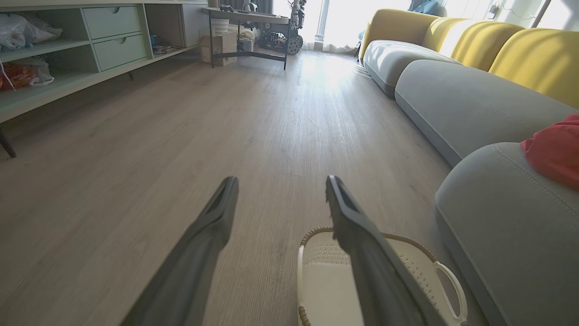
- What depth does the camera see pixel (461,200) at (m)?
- 0.567 m
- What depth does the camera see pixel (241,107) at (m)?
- 1.418 m
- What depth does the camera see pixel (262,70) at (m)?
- 2.228 m
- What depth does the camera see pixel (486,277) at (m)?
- 0.459 m
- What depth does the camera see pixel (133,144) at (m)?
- 0.965 m
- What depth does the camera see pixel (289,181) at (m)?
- 0.862 m
